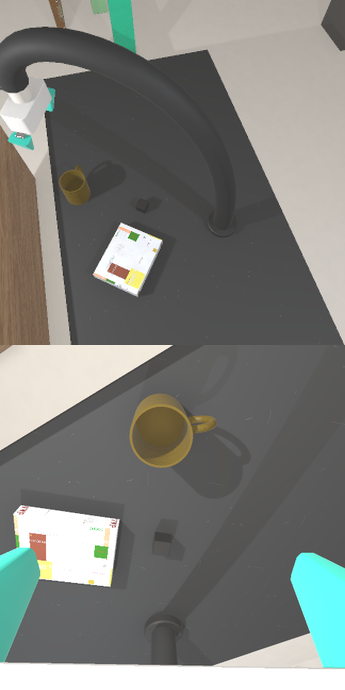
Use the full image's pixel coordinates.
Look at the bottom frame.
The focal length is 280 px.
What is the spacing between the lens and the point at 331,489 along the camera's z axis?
500mm

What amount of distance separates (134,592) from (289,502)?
35.4cm

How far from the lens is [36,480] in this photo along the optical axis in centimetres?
46.2

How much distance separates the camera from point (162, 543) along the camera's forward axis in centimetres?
50.2

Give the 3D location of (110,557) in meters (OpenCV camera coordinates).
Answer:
(-0.113, 0.072, 0.510)

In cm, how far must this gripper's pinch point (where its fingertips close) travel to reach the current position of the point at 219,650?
69.0

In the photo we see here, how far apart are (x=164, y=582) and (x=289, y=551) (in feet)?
0.851

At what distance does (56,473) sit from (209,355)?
0.951 feet

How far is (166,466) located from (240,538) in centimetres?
24.8

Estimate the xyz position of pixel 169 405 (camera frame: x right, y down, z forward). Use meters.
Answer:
(-0.004, -0.130, 0.329)

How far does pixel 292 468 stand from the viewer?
1.558 ft

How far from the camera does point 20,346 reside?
3.140ft

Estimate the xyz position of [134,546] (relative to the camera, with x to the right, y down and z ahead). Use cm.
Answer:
(-7.2, 5.6, 54.0)

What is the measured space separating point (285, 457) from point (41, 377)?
0.941 meters

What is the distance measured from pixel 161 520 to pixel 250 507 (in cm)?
16.2

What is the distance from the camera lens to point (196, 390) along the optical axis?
40.5 centimetres

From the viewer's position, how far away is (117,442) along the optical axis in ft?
1.436

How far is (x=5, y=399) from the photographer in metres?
1.037

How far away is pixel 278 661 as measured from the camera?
6.466ft
